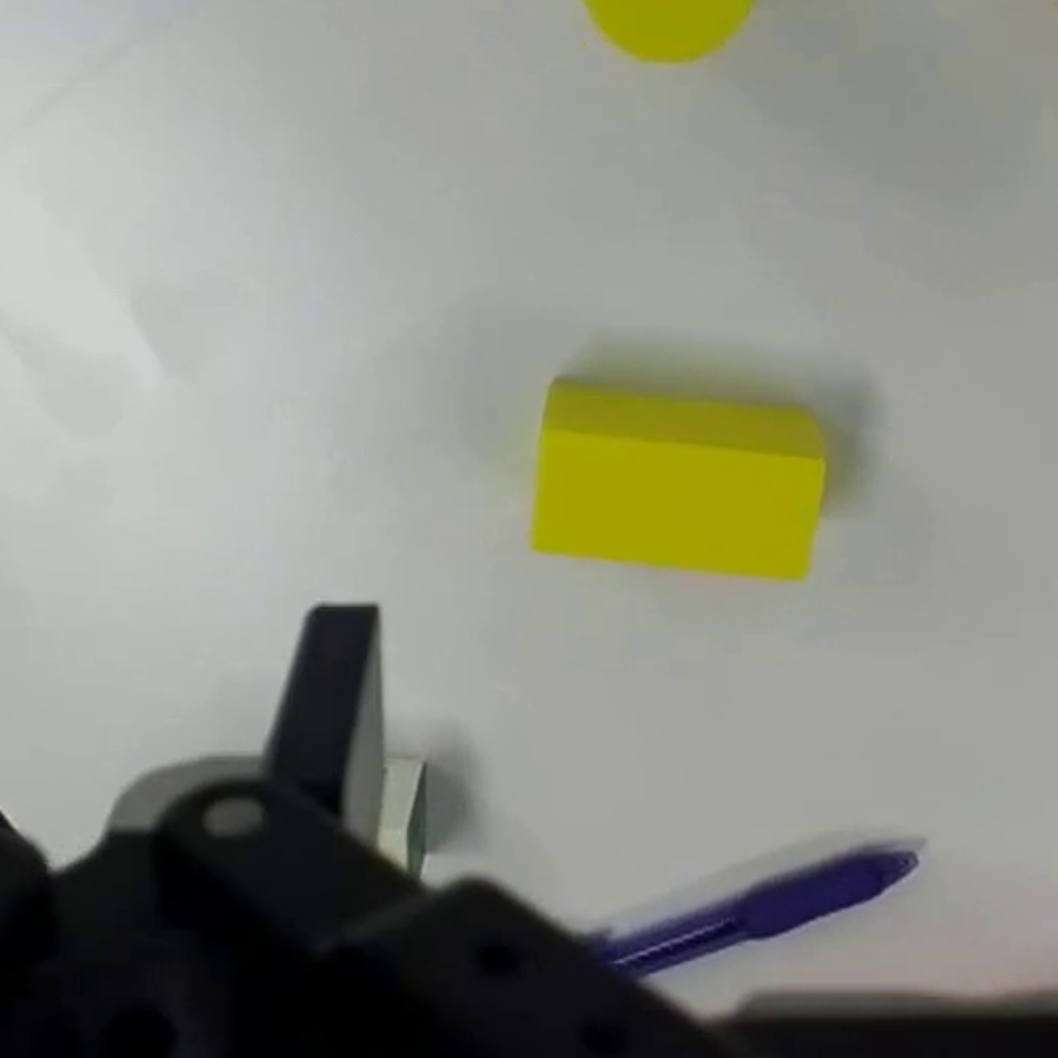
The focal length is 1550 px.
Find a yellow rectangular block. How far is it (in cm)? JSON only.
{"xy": [675, 475], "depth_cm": 31.9}
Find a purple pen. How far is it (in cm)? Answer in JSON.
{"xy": [833, 886], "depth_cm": 38.3}
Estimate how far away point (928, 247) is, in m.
0.325
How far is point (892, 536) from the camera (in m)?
0.351
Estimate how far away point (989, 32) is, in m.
0.307
